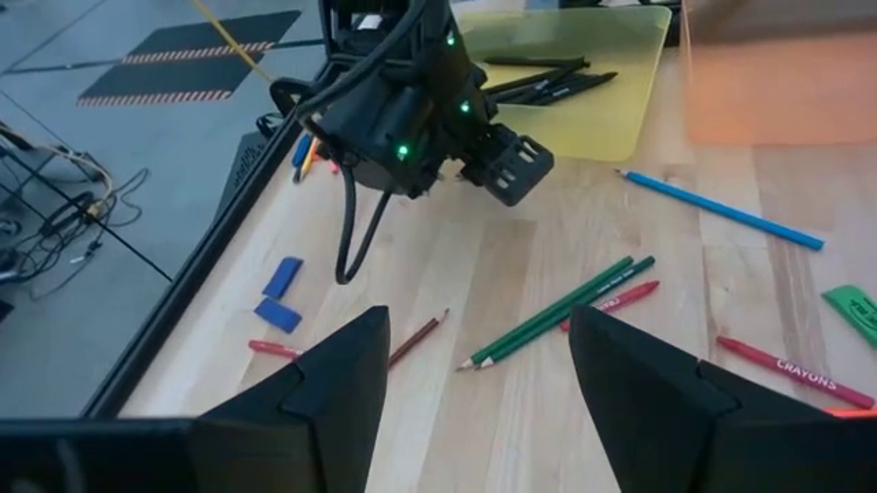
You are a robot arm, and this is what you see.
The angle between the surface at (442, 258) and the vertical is 90°.
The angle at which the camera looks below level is 50°.
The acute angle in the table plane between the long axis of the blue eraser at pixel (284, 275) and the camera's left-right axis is 69°.
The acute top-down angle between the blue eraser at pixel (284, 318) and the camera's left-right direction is 32°.
